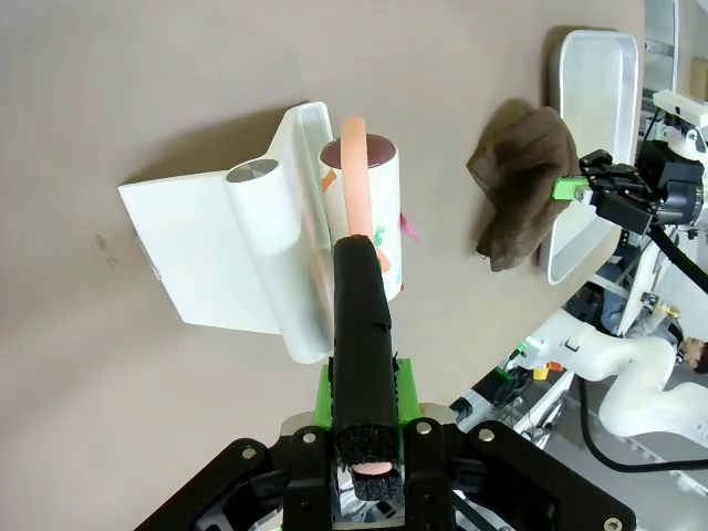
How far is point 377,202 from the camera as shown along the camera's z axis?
19.3 centimetres

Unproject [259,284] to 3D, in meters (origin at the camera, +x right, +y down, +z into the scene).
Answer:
(-0.053, -0.001, 0.205)

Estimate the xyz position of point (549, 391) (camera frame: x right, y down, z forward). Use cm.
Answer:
(59.3, 33.1, 113.5)

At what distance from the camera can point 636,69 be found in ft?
1.62

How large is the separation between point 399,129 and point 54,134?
0.797 feet

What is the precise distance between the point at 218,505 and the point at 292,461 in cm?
2.3

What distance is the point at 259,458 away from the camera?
0.10 metres

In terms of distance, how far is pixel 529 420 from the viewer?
109.8 centimetres

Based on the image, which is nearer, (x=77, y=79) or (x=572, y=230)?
(x=77, y=79)

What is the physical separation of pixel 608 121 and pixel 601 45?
0.14 metres

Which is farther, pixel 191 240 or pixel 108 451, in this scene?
pixel 108 451

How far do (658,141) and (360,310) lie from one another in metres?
0.40

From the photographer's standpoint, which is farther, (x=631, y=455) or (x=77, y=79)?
(x=631, y=455)

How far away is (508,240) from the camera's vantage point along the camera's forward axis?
39.3cm

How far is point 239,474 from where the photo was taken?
3.65 inches

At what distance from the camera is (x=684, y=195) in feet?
1.00

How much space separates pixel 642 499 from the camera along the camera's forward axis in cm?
225.7

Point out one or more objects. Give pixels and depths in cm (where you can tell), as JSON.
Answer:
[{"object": "stand", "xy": [211, 253], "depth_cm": 20.2}, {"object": "roll", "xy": [375, 211]}]
